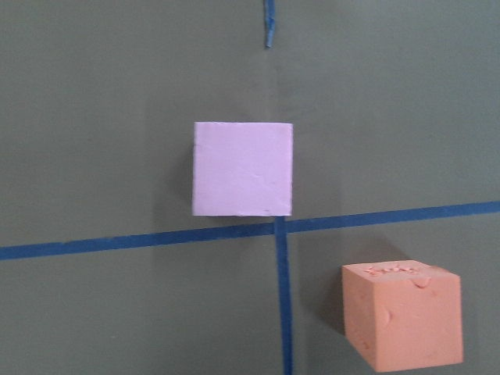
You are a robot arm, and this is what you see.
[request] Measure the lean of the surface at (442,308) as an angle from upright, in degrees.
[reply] 86 degrees
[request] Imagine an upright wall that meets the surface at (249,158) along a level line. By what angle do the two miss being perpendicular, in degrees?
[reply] 1 degree
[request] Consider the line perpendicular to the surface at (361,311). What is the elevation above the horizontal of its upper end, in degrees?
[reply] 1 degree
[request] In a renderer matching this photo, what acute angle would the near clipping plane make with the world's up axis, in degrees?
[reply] 84 degrees
